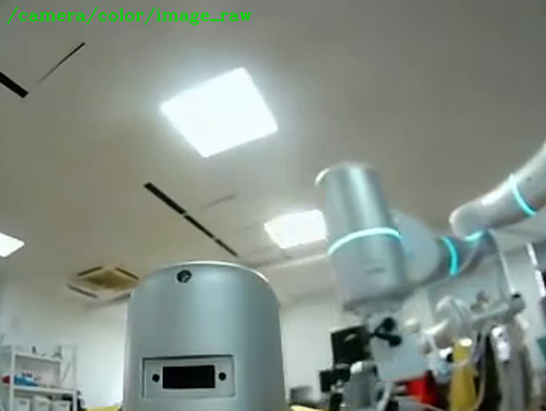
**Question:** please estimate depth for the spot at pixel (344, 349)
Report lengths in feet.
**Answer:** It's roughly 1.1 ft from the lens.

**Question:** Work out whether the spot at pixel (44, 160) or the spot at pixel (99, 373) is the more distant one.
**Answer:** The spot at pixel (99, 373), it's more distant.

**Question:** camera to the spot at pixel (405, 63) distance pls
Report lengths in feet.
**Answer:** Estimated at 6.3 ft.

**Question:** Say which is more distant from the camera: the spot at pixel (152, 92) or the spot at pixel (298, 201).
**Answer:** The more distant is the spot at pixel (298, 201).

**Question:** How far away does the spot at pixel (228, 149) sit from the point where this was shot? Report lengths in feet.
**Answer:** It's roughly 8.0 ft from the lens.

